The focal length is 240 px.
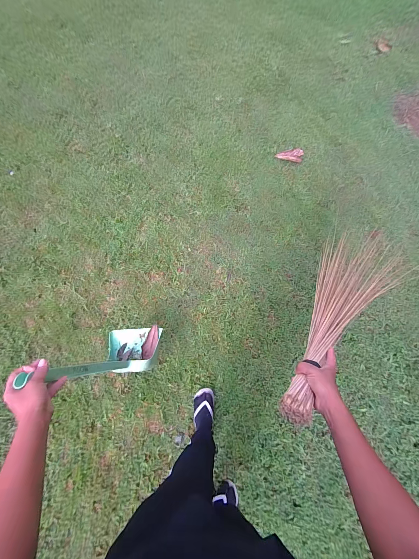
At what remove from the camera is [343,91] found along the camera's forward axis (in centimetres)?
188.2

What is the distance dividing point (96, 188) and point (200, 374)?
127.2cm

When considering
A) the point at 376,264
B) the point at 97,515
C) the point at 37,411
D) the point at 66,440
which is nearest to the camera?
the point at 37,411

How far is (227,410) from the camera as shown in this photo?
107.4 cm

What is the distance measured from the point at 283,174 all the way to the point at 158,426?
156.3 cm

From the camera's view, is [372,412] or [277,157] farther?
[277,157]

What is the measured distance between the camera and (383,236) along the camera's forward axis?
1.368 meters

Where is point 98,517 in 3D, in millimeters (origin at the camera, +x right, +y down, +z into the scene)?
(-427, 919, 937)

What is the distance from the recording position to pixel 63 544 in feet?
2.967

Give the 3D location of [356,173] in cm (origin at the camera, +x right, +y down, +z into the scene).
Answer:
(91.3, -66.0, 151.0)

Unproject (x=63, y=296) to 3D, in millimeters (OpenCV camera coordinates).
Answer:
(-772, 89, 1281)

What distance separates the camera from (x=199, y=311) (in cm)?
124.6

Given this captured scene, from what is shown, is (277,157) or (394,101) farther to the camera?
(394,101)

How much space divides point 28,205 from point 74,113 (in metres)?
0.846

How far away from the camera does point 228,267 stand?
1.329 meters

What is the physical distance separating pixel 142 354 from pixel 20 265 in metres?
0.872

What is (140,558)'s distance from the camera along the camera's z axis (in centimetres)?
33.2

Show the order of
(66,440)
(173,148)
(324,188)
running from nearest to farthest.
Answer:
(66,440)
(324,188)
(173,148)

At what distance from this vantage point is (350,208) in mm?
1426

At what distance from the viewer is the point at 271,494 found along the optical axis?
3.123ft

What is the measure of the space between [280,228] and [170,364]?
3.105 ft

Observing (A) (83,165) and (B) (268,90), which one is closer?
(A) (83,165)

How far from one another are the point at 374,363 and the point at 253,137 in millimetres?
1561
